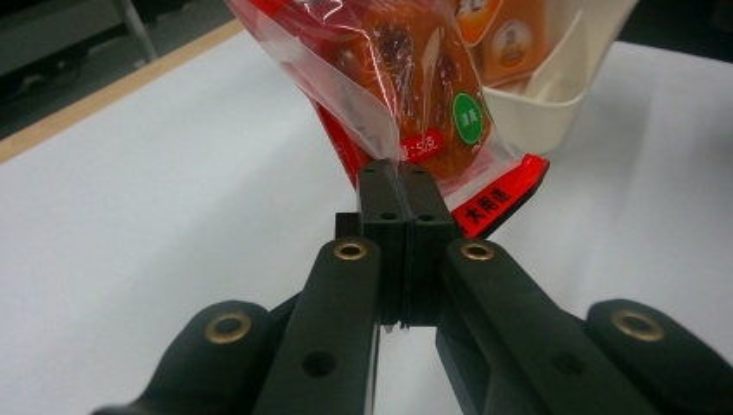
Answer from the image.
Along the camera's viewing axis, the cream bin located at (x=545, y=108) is 0.238 m out.
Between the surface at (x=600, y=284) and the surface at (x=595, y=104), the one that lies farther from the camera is the surface at (x=595, y=104).
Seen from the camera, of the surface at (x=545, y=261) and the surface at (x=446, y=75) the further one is the surface at (x=545, y=261).
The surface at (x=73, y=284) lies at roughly 0.226 m from the camera.
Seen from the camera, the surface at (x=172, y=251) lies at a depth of 0.239 m.
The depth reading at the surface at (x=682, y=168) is 0.269 m.
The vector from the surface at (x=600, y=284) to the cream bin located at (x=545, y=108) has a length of 0.112 m.
